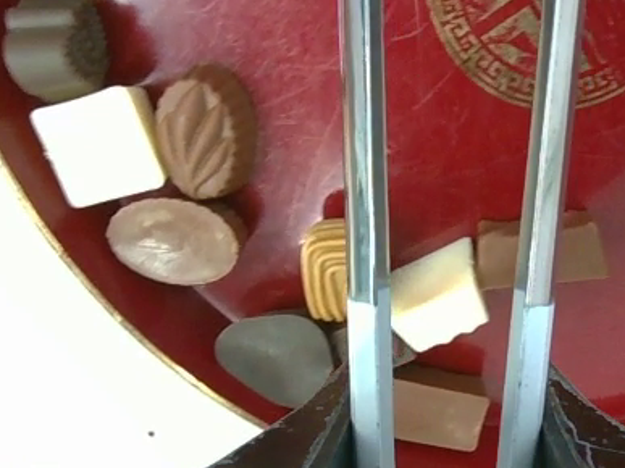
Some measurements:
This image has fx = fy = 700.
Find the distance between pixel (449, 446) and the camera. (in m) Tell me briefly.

About 0.210m.

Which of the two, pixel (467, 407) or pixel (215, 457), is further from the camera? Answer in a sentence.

Pixel (215, 457) is more distant.

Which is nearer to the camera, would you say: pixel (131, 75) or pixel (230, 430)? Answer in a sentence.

The nearer one is pixel (131, 75).

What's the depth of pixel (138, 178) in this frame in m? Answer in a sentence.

That's 0.199m.

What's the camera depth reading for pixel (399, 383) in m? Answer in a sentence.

The camera is 0.206m from pixel (399, 383).

